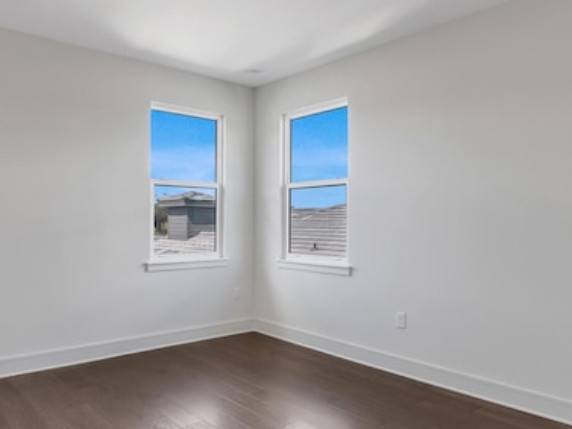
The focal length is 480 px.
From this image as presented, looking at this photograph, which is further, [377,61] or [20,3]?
[377,61]

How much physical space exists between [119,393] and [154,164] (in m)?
2.12

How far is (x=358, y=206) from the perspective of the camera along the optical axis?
13.7ft

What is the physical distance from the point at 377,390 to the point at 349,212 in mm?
1508

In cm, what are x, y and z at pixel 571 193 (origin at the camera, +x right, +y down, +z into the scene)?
(168, -12, 302)

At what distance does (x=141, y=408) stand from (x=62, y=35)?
112 inches

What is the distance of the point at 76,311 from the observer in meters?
3.79

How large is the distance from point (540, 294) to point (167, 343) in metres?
3.06

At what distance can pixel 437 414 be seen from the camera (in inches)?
120

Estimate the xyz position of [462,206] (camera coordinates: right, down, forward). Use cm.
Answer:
(123, -5, 352)

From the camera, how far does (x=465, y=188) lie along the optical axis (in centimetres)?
351

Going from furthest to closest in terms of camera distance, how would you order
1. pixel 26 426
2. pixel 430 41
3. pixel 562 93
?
pixel 430 41 → pixel 562 93 → pixel 26 426

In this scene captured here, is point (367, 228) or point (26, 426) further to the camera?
point (367, 228)

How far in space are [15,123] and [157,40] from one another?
127 centimetres

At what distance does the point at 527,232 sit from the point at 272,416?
78.1 inches

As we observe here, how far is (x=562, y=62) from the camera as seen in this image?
10.1 ft

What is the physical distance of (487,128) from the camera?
341 centimetres

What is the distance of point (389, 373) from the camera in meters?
3.82

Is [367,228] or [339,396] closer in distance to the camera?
[339,396]

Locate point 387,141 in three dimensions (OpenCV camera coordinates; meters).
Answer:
(0.81, -0.58, 3.99)

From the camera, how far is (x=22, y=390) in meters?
3.14

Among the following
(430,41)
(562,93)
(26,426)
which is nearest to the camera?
(26,426)

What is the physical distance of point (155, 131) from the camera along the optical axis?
4.47 metres
